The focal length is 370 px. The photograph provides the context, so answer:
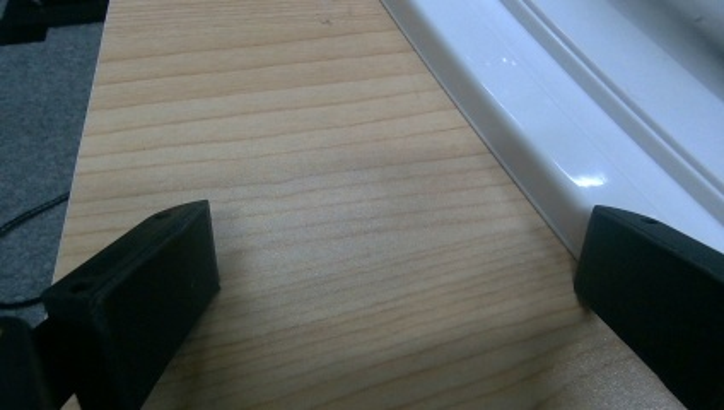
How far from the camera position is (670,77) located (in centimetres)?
12.7

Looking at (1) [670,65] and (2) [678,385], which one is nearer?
(2) [678,385]

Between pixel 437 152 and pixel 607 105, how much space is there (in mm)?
61

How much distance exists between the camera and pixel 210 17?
0.139m

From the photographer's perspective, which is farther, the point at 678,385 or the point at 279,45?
the point at 279,45

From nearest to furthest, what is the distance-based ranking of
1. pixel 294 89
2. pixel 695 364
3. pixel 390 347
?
pixel 695 364, pixel 390 347, pixel 294 89

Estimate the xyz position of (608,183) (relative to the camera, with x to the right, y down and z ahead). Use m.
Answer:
(0.068, -0.006, 0.102)

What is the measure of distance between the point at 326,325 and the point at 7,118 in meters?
1.140

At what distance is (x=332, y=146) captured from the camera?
115mm

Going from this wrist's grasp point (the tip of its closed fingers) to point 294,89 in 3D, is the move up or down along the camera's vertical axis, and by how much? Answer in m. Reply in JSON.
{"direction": "up", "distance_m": 0.046}

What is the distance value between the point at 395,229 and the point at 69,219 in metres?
0.093

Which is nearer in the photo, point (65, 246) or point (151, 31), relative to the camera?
point (65, 246)

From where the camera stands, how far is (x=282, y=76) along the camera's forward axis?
0.416ft

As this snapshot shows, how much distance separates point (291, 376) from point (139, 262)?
0.046 metres

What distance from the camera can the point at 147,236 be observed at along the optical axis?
6.7cm

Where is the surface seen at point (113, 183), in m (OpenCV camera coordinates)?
(-0.074, -0.006, 0.109)

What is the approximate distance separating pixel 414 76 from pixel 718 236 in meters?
0.095

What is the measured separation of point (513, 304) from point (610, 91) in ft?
0.274

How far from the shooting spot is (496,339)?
92 millimetres

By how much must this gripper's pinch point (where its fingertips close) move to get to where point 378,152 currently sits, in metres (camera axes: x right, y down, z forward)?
(-0.005, -0.024, 0.001)

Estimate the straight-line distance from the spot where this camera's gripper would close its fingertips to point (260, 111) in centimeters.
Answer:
5.7

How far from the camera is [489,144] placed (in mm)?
118

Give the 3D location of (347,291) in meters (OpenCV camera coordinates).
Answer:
(-0.004, 0.022, 0.096)

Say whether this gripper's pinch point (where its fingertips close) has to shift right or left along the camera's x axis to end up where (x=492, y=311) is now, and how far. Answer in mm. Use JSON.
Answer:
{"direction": "right", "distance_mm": 24}

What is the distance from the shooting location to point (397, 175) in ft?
0.364

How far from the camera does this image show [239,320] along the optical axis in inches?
3.67

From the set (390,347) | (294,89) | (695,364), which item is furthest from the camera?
(294,89)
